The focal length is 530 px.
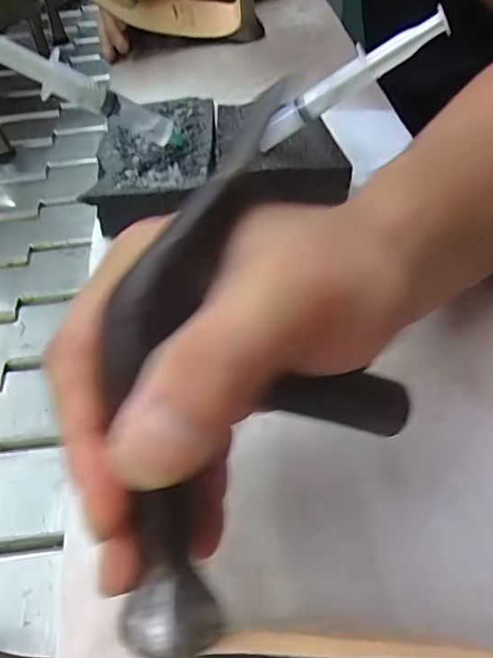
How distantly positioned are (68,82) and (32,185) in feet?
0.782

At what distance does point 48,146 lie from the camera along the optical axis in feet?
1.869

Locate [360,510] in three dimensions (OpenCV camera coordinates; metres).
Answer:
(0.049, 0.078, 0.223)

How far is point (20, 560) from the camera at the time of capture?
10.54 inches

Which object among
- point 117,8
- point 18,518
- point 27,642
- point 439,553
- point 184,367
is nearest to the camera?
point 184,367

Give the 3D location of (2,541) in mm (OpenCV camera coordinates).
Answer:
(-132, 115, 275)

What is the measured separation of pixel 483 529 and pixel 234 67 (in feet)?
1.793

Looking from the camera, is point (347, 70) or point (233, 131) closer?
point (347, 70)

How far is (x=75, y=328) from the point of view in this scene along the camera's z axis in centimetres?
14.5

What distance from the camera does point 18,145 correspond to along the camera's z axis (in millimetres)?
564

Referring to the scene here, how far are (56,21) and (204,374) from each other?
2.545ft

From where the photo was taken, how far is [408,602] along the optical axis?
20.1cm

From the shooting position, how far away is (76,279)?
16.14 inches

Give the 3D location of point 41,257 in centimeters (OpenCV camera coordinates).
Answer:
(-16.9, -5.9, 43.7)

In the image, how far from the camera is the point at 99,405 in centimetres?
13.9

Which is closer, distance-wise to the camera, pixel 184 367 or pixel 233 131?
pixel 184 367

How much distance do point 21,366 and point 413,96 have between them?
1.454 feet

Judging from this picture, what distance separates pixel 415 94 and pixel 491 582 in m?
0.470

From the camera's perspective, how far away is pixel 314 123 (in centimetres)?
34.9

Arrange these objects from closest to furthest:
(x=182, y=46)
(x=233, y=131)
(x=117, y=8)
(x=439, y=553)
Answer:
(x=439, y=553) < (x=233, y=131) < (x=117, y=8) < (x=182, y=46)

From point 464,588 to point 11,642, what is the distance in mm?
206

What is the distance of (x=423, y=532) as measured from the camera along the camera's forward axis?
21.7 cm

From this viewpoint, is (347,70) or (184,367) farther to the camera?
(347,70)
